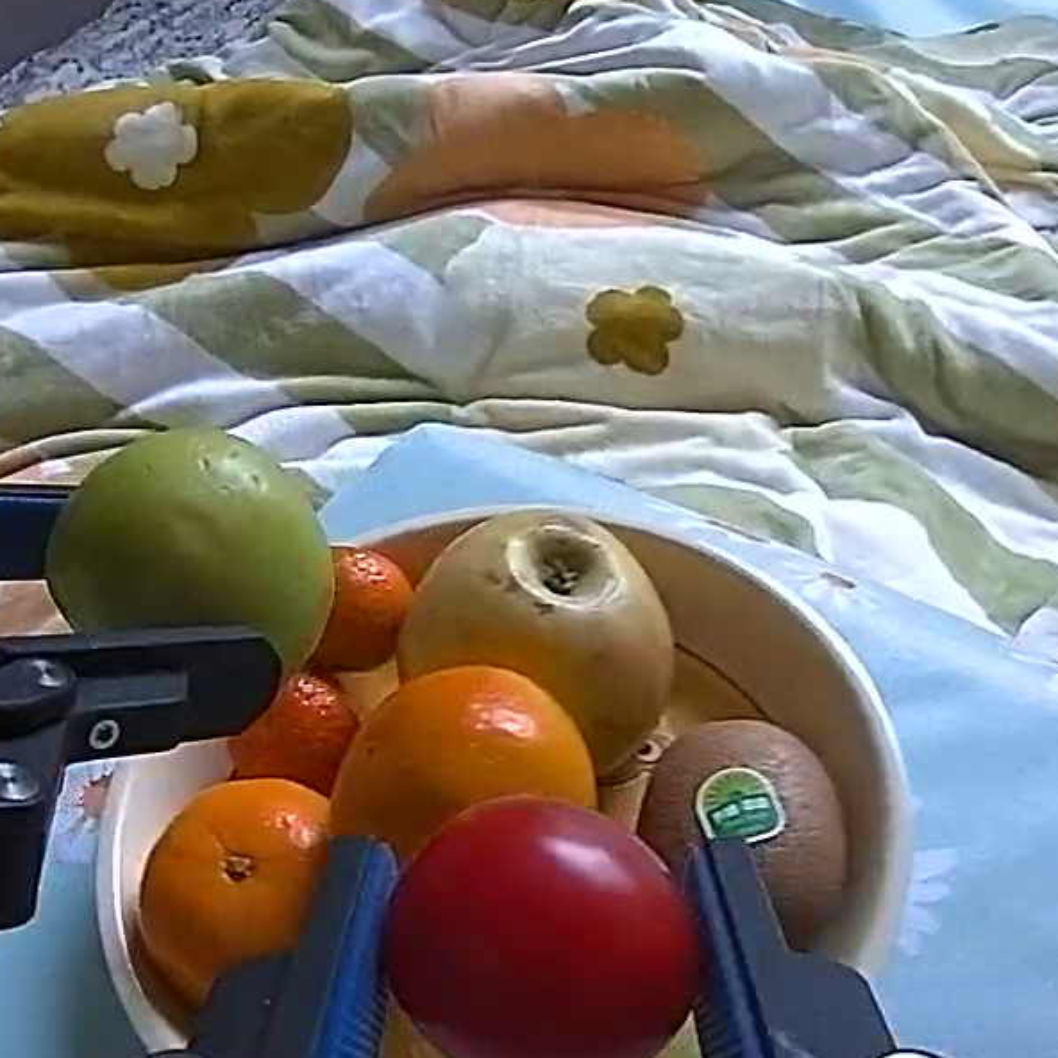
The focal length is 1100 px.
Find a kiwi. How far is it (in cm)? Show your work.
Position in the image: (751, 783)
Endpoints: (663, 756), (845, 873)
Size in the image = sqrt((845 - 663)**2 + (873 - 756)**2) = 216 px
Physical size ~ 5.1 cm
Depth = focal length * physical size / size in the image = 1100 * 5.1 / 216 = 26.0 cm
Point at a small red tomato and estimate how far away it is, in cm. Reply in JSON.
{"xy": [542, 944], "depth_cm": 10.5}
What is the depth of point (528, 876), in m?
0.108
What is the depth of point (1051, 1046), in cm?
23.3
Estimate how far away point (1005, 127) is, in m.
0.876
